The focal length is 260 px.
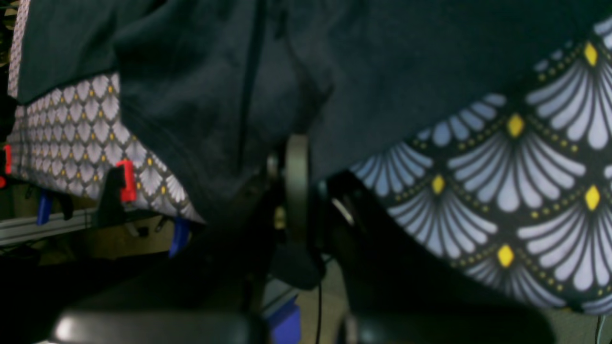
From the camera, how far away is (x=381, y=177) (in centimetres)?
10.1

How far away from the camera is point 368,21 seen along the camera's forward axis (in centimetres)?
9.7

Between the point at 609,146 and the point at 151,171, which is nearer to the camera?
the point at 609,146

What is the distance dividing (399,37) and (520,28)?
3.5 cm

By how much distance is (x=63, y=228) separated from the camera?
2.618ft

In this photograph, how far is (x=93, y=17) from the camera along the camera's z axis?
0.732 ft

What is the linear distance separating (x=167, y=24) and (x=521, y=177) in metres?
0.17

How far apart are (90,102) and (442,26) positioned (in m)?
0.30

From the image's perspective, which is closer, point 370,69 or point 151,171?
point 370,69

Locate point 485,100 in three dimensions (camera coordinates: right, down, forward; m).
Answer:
(0.057, -0.023, 0.084)

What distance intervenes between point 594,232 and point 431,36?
76mm

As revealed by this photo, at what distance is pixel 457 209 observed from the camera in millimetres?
88

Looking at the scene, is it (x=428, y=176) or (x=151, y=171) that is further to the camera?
(x=151, y=171)

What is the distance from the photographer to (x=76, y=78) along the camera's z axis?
25.6 centimetres

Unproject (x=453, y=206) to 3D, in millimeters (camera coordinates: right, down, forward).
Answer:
(50, 12, 89)

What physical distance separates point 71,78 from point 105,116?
0.265 ft

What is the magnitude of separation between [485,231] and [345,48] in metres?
0.08

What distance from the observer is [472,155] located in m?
0.09

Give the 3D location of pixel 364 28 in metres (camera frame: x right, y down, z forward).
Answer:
(0.022, -0.054, 0.098)

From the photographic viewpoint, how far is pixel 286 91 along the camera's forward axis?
115 millimetres

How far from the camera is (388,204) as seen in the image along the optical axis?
0.332 ft
